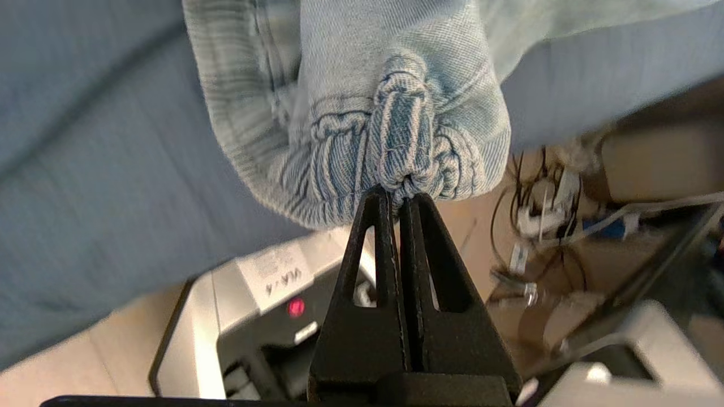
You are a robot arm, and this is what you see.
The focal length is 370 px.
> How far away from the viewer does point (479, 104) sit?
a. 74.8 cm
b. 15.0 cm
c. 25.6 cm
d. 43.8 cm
b. 15.0 cm
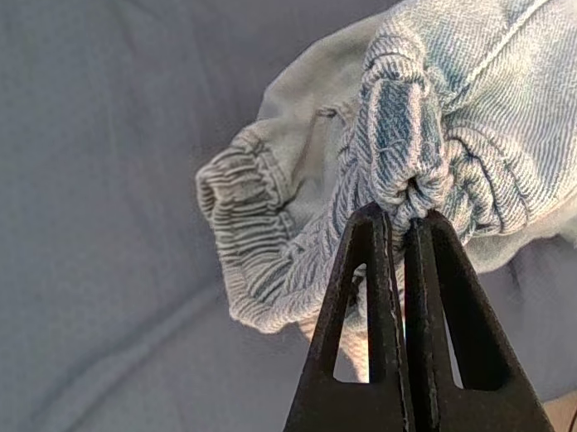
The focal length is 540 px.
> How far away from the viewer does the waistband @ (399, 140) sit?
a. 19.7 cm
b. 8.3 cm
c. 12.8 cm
c. 12.8 cm
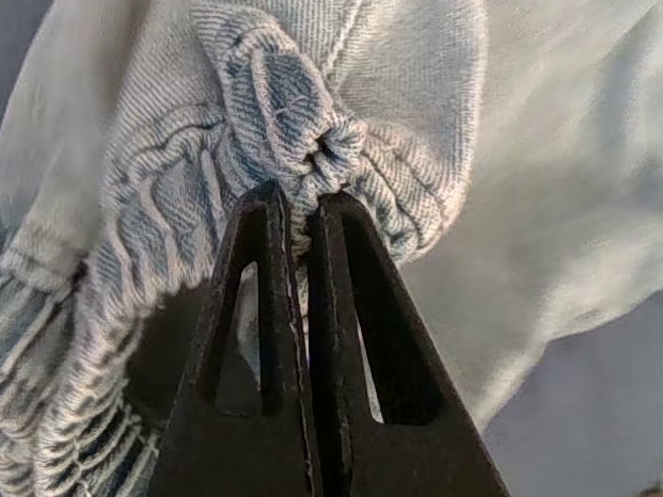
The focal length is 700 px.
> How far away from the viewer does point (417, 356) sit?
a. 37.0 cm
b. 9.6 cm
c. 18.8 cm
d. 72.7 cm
b. 9.6 cm
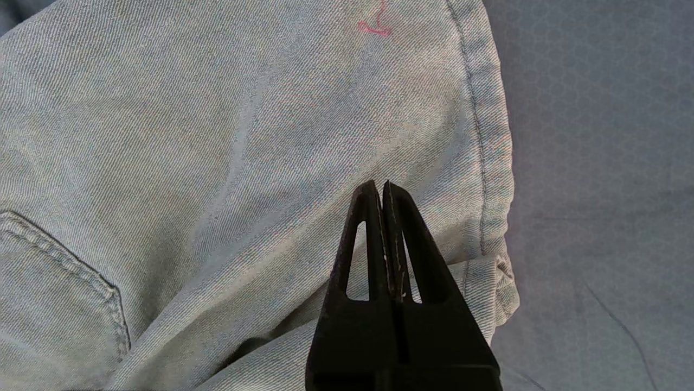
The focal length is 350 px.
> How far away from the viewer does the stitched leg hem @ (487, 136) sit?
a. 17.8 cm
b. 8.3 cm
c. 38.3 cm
a. 17.8 cm
